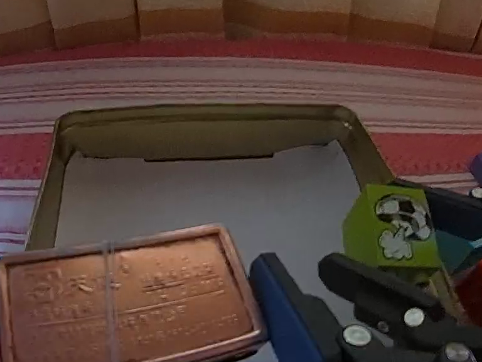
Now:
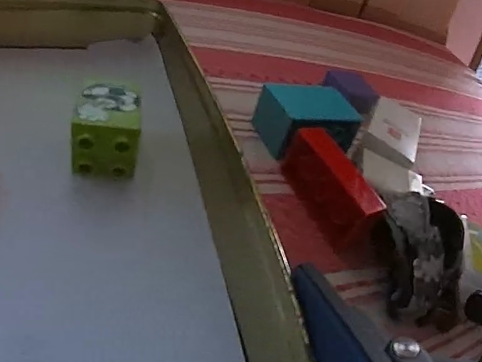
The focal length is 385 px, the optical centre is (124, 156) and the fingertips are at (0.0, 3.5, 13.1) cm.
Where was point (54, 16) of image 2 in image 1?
[238, 126]
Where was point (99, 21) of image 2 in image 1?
[286, 130]
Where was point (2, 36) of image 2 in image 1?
[181, 148]
